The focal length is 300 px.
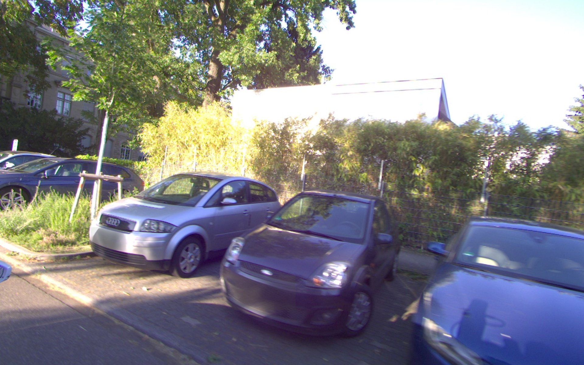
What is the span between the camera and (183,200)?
4.73 meters

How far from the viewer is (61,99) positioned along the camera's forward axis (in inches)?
1643

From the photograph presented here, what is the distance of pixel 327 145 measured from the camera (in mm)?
9435

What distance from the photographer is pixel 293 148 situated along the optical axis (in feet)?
32.7

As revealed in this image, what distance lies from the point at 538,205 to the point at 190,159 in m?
11.6

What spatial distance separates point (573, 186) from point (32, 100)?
52.7m

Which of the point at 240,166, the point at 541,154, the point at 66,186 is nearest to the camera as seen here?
the point at 541,154

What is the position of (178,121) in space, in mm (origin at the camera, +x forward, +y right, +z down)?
(12200, -4686, -2716)

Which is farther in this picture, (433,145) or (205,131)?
(205,131)

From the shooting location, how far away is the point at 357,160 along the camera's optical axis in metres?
8.96

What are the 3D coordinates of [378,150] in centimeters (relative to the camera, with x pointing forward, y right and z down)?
(858, 243, -111)

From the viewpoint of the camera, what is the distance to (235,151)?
11.4 m

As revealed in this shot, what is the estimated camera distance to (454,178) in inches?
311

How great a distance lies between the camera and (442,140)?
25.0 ft

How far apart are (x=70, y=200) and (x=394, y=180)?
28.0 ft

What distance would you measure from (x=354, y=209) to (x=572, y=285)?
2248 mm

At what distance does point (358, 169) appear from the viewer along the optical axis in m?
9.00

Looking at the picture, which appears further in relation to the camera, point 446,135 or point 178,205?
point 446,135

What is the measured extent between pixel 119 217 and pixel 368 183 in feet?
22.0

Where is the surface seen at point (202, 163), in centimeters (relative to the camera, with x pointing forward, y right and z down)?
(1198, -363, -106)

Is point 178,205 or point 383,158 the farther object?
point 383,158

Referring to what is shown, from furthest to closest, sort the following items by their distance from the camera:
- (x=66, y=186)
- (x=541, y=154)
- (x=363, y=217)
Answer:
(x=66, y=186) > (x=541, y=154) > (x=363, y=217)

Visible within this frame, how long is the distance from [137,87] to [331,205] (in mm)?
5330
